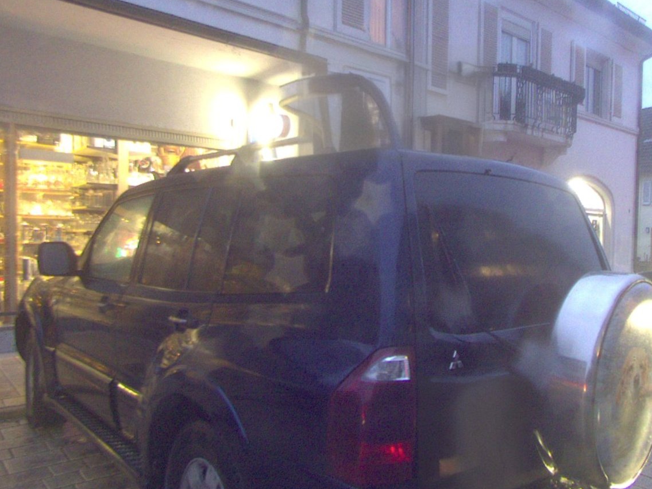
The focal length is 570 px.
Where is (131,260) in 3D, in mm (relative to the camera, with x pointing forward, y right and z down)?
(4049, -1311, 108)

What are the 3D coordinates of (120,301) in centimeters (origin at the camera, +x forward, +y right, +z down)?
(383, -131, 35)

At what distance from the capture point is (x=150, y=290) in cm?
411

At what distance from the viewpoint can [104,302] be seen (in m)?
3.87

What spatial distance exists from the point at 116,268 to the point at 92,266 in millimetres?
137

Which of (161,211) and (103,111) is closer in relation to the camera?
(161,211)

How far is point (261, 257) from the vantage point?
7.40 ft

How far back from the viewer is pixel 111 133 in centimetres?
737

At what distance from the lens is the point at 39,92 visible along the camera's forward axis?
693cm

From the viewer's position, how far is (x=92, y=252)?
3924 millimetres

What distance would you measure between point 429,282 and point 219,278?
0.99m

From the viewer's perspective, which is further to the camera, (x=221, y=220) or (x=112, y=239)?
(x=112, y=239)

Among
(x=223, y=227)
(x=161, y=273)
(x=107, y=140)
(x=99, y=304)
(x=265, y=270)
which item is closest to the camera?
(x=265, y=270)

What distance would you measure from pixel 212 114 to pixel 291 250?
642cm

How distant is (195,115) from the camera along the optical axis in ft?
26.2

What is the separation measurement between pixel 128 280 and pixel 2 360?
11.8ft

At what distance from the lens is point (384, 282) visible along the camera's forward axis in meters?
2.79

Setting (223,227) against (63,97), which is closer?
(223,227)

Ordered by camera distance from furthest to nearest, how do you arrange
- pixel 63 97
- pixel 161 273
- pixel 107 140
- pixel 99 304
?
pixel 107 140 → pixel 63 97 → pixel 161 273 → pixel 99 304

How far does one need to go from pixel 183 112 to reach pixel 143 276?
4.32 meters

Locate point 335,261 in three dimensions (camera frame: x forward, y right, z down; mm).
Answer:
(1916, 36, 54)

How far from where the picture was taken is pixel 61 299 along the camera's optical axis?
13.3 ft

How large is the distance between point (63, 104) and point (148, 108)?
98cm
